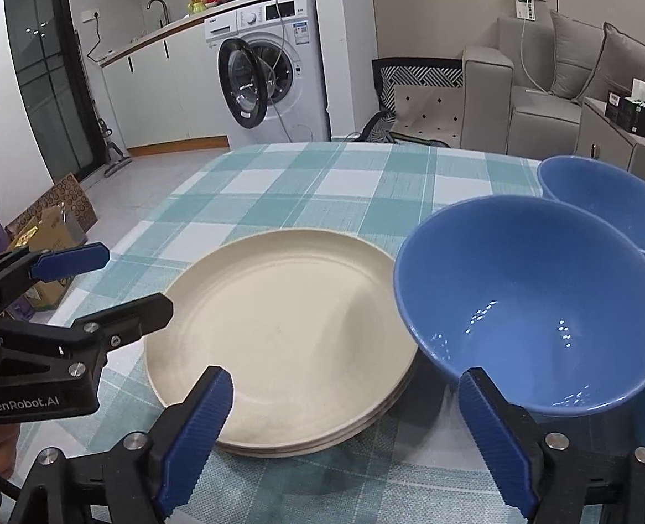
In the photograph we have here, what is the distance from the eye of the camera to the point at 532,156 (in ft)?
3.562

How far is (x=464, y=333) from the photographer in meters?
0.215

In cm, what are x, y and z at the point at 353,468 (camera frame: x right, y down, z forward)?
(1.7, 12.3, 17.4)

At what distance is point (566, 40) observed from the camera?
1022mm

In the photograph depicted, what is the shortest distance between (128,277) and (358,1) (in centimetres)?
168.9

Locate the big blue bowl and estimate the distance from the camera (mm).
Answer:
[529, 300], 218 mm

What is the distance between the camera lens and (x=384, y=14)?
1.564 meters

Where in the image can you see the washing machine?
[269, 62]

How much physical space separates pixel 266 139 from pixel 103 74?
1.622 m

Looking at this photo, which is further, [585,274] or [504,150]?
[504,150]

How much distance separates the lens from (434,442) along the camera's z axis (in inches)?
7.03

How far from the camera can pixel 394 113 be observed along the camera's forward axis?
1.933 meters

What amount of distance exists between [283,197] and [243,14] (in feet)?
4.824

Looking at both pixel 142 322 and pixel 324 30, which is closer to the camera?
pixel 142 322

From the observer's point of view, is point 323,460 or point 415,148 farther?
point 415,148

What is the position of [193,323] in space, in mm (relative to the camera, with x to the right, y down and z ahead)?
(-104, 48, 255)

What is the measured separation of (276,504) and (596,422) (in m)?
0.220

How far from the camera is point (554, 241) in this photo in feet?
0.673

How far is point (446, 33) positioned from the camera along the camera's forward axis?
1498 mm
